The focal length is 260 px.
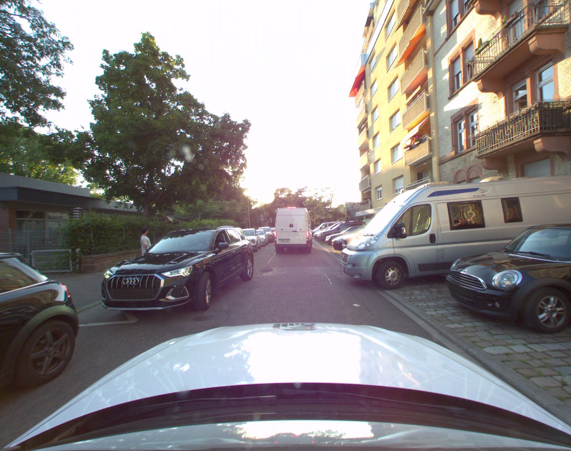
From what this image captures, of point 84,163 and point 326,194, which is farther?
point 326,194

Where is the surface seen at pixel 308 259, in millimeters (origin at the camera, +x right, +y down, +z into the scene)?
(1071, 1546, 12289)

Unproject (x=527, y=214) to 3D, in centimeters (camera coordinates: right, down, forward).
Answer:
(568, -25, 605)

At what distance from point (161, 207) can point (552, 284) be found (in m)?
18.8

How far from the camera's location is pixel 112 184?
14.5m

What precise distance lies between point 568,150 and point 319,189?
60.3 meters

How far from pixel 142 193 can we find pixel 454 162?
17748 mm

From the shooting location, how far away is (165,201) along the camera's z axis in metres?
18.0

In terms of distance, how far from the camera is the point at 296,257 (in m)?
12.9

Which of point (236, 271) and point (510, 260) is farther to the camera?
point (236, 271)

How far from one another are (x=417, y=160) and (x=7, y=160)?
65660 millimetres

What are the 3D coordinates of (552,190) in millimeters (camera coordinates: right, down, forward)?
(6338, -827, 6096)

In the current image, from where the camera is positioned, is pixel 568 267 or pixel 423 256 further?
pixel 423 256

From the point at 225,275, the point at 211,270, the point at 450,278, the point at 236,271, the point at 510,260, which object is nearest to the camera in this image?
the point at 510,260

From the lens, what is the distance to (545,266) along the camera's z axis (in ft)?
11.3

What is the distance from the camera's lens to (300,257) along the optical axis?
12.9 metres

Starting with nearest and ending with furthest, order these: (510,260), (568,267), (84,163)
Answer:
(568,267), (510,260), (84,163)

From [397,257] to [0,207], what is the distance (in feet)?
62.0

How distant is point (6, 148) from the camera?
709 centimetres

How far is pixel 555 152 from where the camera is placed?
336 inches

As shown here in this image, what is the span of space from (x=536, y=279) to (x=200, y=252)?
17.8 feet

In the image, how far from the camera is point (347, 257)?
6.69 metres

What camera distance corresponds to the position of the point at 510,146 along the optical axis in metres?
9.49
